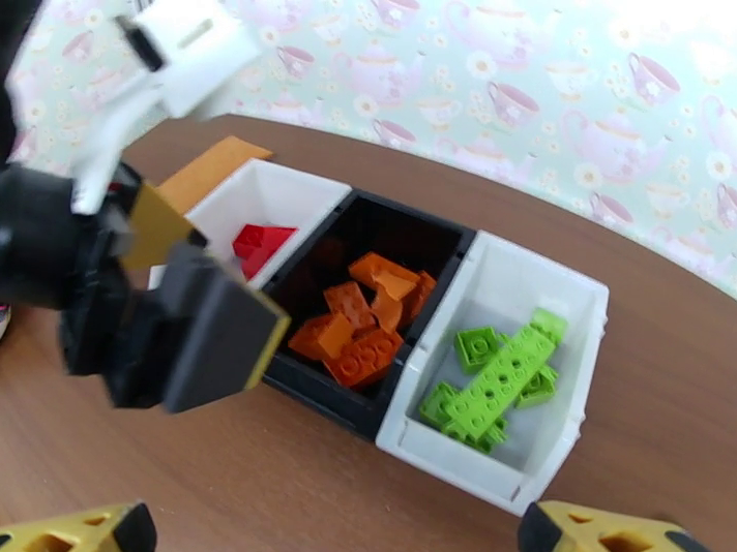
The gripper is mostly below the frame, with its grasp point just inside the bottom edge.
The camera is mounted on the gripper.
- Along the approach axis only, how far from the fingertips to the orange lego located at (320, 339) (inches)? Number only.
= 8.8
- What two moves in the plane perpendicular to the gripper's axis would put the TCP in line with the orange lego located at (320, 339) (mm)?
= left by 22, then down by 77
